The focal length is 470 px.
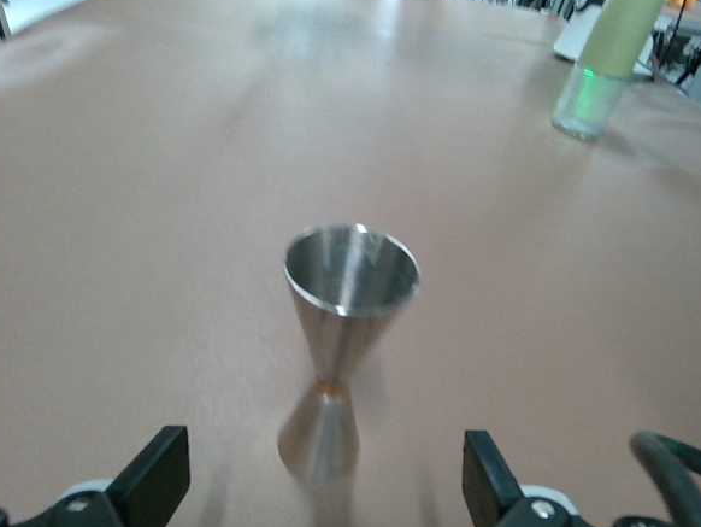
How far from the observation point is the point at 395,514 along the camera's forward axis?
212 mm

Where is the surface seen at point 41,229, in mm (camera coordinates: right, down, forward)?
(-218, -24, 330)

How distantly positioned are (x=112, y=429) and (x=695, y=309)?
1.408 ft

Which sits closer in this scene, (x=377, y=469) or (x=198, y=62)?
(x=377, y=469)

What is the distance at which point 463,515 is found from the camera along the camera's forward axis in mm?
216

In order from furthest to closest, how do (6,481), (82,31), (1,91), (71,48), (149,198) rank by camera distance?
(82,31) > (71,48) > (1,91) > (149,198) > (6,481)

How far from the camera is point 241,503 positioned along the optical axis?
206 millimetres

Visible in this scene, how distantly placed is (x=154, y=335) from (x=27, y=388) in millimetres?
66

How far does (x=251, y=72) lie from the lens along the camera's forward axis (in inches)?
25.81

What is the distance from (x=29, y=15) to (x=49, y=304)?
2.153 ft

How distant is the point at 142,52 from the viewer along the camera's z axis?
656mm

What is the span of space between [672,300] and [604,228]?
4.11 inches

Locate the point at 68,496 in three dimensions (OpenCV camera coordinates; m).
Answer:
(-0.067, 0.055, 0.108)

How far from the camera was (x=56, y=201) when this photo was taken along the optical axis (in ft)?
1.17

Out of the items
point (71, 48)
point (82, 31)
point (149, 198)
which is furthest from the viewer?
point (82, 31)

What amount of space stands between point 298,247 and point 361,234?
2.6 centimetres

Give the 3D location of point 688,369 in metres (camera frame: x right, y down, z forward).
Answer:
(0.235, 0.074, 0.318)

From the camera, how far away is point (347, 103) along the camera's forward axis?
621 millimetres

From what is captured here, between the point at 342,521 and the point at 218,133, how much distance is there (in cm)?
40.5

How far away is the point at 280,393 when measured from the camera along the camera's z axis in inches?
10.03

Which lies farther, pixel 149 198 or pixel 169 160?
pixel 169 160

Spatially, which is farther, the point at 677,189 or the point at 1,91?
the point at 677,189

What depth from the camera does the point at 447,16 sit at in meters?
1.26
